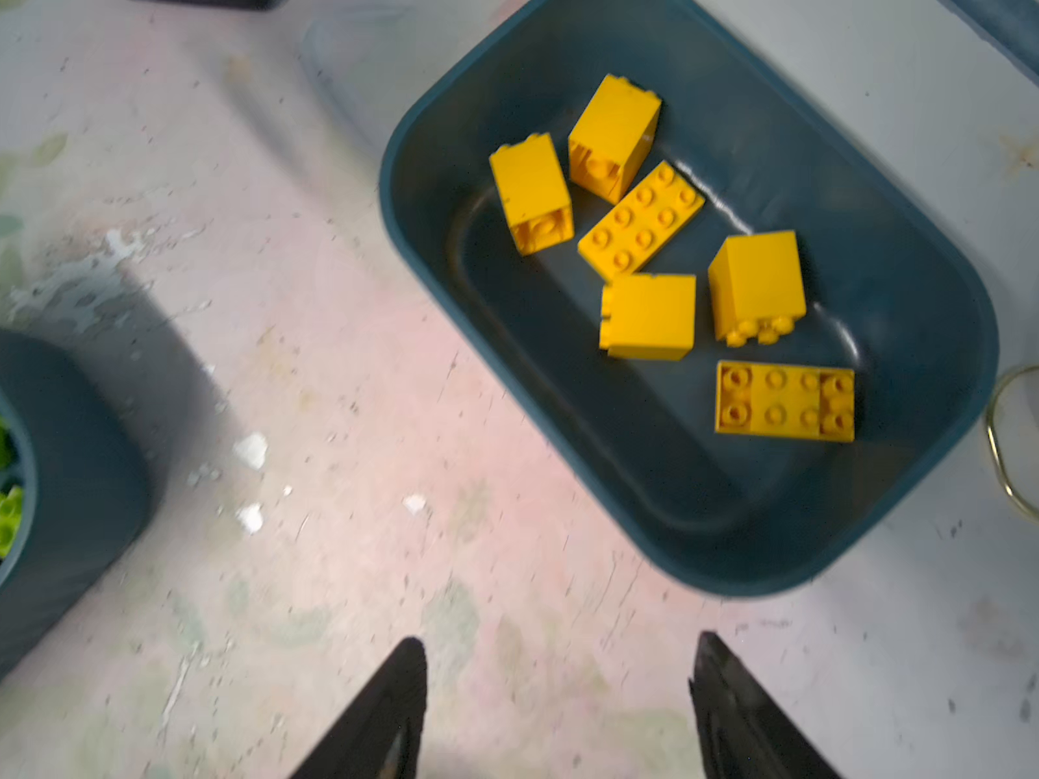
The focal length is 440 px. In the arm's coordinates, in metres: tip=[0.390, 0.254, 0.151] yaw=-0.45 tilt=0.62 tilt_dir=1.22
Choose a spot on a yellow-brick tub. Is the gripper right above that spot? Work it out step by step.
Yellow-brick tub: pixel (389, 202)
Where the gripper would land: (562, 552)
Error right in the picture: about -0.073 m
Error up in the picture: about 0.147 m
Picture right, in the arm's axes = (cos(yaw), sin(yaw)) = (cos(-0.45), sin(-0.45)) = (0.900, -0.435)
Picture up, in the arm's axes = (-sin(yaw), cos(yaw)) = (0.435, 0.900)
Move = error right * picture right + error up * picture up = -0.073 * (0.900, -0.435) + 0.147 * (0.435, 0.900) = (-0.002, 0.164) m
Goal = tip + move = (0.390, 0.254) + (-0.002, 0.164) = (0.388, 0.418) m
Distance to move = sqrt((-0.002)^2 + 0.164^2) = 0.164 m
Lined up (within 0.02 m)? 0.164 >= 0.02, so no
